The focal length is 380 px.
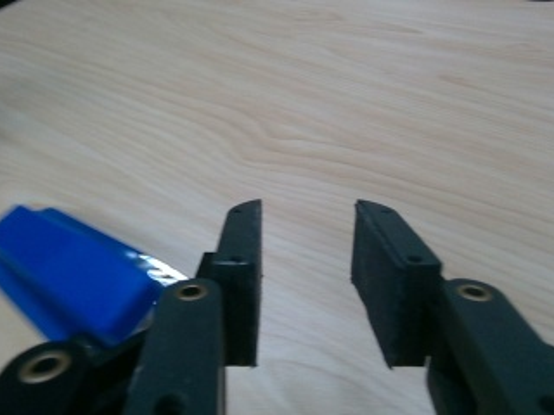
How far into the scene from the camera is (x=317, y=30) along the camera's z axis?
32.4 centimetres

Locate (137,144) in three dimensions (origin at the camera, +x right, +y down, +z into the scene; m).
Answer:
(-0.096, -0.044, 0.259)

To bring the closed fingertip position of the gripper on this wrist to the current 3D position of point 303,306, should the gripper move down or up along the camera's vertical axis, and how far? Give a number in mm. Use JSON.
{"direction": "down", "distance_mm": 38}

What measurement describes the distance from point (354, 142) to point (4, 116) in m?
0.285

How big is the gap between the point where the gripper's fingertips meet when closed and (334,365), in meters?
0.071

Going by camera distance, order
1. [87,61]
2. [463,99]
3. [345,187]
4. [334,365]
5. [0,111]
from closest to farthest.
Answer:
[334,365], [345,187], [463,99], [0,111], [87,61]

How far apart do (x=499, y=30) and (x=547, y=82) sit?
71mm

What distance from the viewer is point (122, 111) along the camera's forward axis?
287mm

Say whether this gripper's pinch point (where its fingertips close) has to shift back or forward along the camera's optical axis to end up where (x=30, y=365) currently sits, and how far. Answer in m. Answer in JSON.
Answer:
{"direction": "back", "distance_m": 0.057}

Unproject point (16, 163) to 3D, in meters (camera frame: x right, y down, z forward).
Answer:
(-0.185, -0.031, 0.266)

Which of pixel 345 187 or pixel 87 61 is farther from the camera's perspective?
pixel 87 61

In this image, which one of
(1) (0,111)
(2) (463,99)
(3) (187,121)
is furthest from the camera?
(1) (0,111)

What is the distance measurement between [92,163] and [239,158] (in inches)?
4.05

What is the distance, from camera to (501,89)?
0.798 ft

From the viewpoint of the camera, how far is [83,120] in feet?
0.944

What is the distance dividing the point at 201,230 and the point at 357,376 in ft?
0.349

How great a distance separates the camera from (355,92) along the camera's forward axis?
10.33 inches

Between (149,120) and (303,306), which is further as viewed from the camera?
(149,120)

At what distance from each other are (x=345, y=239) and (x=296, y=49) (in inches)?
7.52

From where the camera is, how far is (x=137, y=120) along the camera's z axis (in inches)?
10.95

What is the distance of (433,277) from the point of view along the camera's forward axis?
7.3cm

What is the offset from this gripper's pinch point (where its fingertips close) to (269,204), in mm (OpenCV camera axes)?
(-13, -8, 97)

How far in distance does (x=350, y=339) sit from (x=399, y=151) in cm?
11.7

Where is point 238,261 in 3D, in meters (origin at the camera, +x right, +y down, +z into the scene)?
(-0.008, 0.011, 0.075)

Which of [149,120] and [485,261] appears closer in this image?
[485,261]

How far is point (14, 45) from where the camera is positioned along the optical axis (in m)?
0.392

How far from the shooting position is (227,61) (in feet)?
1.026
